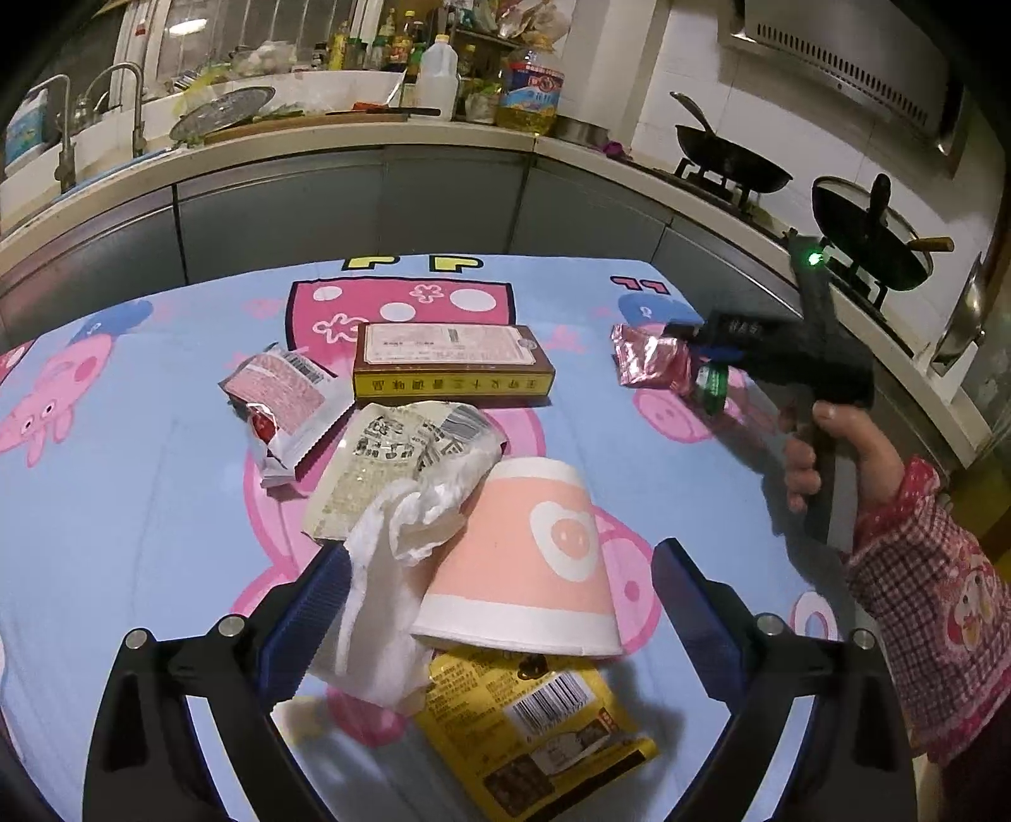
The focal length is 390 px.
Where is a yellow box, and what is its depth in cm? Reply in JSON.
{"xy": [448, 367], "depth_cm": 22.4}
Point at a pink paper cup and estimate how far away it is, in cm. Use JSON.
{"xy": [531, 562], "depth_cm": 14.2}
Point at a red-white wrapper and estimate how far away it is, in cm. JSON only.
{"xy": [284, 404], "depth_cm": 19.1}
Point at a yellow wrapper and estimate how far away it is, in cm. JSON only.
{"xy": [538, 721], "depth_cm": 13.6}
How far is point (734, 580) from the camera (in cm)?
20.1
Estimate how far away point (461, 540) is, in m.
0.16
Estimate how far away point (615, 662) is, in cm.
16.1
